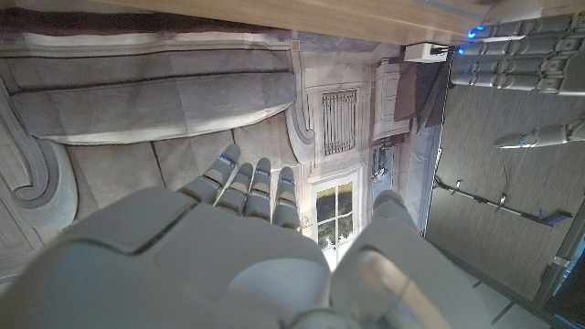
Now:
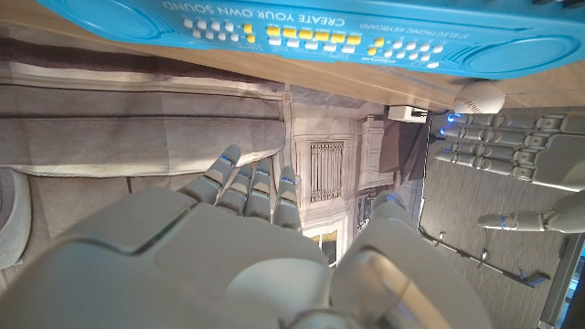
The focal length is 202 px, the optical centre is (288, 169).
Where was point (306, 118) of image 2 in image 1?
[317, 67]
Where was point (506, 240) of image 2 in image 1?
[528, 183]
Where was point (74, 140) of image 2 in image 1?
[97, 109]
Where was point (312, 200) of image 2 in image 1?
[326, 153]
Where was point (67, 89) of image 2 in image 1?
[80, 57]
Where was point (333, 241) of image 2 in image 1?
[348, 192]
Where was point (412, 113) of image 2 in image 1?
[431, 51]
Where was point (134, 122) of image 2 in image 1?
[148, 86]
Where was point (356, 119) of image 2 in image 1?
[370, 64]
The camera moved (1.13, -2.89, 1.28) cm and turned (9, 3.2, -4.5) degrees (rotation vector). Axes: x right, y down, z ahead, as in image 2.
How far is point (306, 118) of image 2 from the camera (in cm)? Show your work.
Match in image 1: (317, 67)
Lens distortion: small, but non-square pixels can throw off triangulation
Depth ≈ 62.5 cm
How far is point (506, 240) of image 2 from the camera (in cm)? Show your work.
Match in image 1: (528, 183)
Lens distortion: small
Corrected for the turn = (528, 183) rotated by (-9, -3.2, 4.5) degrees = (506, 232)
Shift in y = 232 - 240 = -8 px, too small to triangulate
Depth ≈ 137.6 cm
